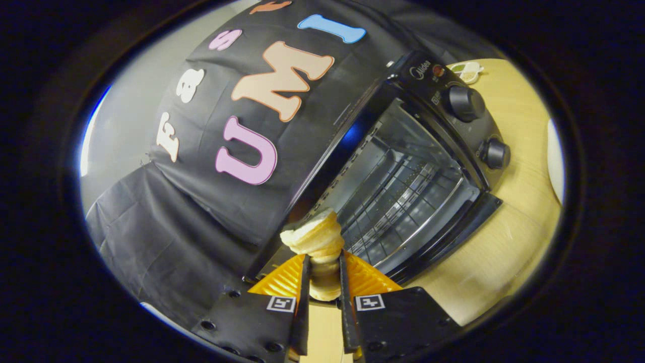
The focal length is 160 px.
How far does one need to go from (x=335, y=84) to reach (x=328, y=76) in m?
0.047

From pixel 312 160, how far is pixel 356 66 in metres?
0.472

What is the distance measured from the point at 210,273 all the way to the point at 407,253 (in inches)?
33.68

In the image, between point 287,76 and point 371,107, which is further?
point 287,76

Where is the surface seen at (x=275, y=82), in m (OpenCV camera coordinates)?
(-0.194, -0.457, 0.480)

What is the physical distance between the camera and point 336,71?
460mm

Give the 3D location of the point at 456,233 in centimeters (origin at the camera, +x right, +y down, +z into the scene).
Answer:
(16.1, 6.5, 14.9)

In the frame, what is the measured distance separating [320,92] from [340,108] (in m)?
0.105

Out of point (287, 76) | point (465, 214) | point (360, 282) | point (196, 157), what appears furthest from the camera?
point (196, 157)

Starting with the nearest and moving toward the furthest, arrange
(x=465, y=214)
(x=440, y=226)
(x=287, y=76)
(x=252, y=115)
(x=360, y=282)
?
(x=360, y=282) < (x=465, y=214) < (x=440, y=226) < (x=287, y=76) < (x=252, y=115)

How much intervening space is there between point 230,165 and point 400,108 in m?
0.748

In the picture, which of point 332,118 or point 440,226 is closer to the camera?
point 440,226

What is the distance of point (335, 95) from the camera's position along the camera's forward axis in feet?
1.673

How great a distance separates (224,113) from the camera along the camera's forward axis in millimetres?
543

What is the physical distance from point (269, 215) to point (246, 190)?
0.592ft

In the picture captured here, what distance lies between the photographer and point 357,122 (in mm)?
107

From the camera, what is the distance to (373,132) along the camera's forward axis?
0.110 meters

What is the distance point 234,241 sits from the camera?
750mm

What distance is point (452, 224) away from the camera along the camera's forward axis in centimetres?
15.7

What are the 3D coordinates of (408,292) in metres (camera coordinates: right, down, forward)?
(0.043, 0.062, 0.061)

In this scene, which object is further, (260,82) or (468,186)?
(260,82)

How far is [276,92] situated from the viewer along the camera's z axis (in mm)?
502

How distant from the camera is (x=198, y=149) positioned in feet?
2.077
